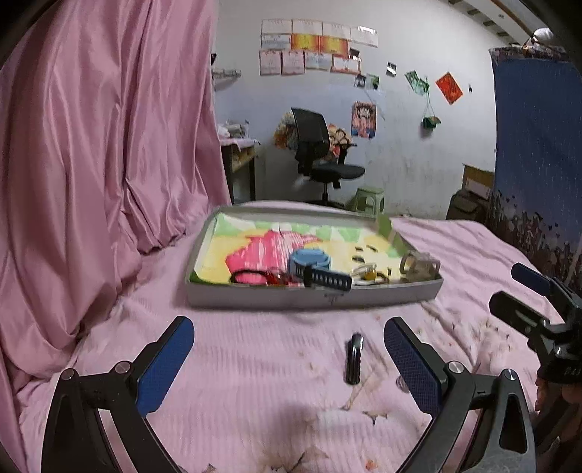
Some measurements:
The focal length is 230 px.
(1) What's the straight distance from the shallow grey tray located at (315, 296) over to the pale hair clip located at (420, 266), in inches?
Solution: around 6.6 in
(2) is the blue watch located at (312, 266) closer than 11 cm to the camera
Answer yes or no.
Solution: no
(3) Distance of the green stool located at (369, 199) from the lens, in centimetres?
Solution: around 200.2 cm
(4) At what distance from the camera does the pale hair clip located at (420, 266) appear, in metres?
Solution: around 0.293 m
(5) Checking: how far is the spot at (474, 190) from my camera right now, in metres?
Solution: around 1.285 m
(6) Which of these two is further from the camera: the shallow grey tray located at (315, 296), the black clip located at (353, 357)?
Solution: the shallow grey tray
